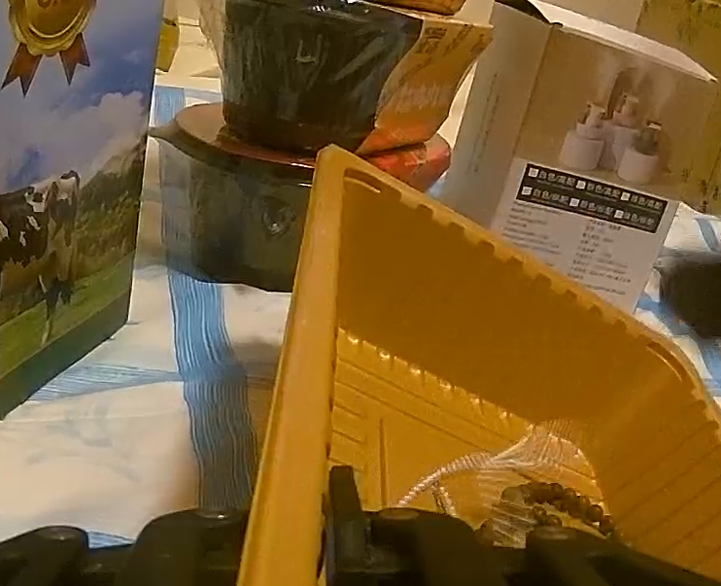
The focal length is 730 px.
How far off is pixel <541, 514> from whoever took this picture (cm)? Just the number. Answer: 26.8
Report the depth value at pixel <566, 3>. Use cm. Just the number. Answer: 124.8
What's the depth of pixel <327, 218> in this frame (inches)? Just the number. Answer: 9.2
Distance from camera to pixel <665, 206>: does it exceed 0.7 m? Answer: No.
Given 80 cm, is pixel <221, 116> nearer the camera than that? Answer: Yes.
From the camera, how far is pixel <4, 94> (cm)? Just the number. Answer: 20.1
